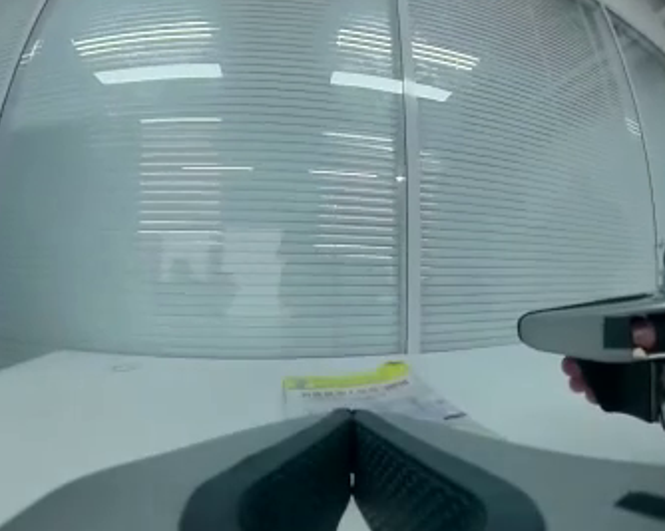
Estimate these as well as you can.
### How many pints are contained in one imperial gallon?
Eight pints.

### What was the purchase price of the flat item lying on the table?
The photo does not show what the item cost, so its price cannot be determined.

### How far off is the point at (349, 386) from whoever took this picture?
I'd say 15.7 inches.

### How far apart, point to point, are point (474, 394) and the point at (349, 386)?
Around 7.5 inches, point to point.

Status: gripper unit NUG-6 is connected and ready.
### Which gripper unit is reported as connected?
Unit NUG-6.

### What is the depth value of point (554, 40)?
The depth is 29.7 inches.

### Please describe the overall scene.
A gripper's dark jaws appear at the bottom of the view, facing a white table on which a flat item with a yellow-green strip lies. Behind the table are large glass panels with horizontal blinds, reflecting ceiling lights. At the right edge, fingers are visible beside a grey and black device.

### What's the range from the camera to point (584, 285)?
I'd estimate 29.1 inches.

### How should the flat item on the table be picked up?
Gently, by one edge, without creasing it.

